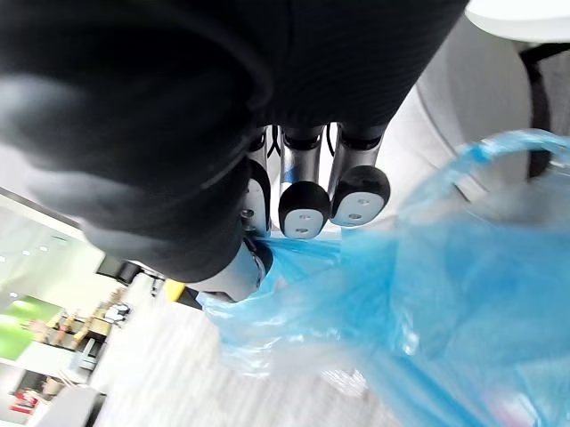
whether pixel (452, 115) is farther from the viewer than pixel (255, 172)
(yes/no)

Yes.

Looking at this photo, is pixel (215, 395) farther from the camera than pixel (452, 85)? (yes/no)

Yes.

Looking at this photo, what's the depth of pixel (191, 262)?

7.2 centimeters.

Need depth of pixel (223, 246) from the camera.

7.8 centimeters.

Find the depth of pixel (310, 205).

10.6 centimeters.

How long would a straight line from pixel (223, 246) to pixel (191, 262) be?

1.0 centimeters.

